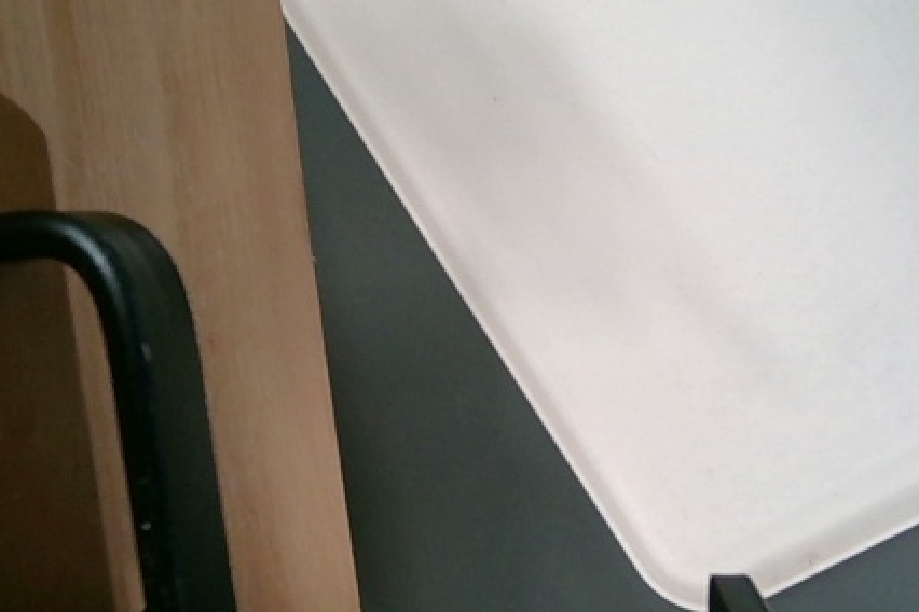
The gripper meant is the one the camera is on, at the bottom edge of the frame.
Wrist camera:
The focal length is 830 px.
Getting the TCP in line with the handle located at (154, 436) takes 0.04 m left and 0.04 m up.
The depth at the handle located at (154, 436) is 0.11 m.
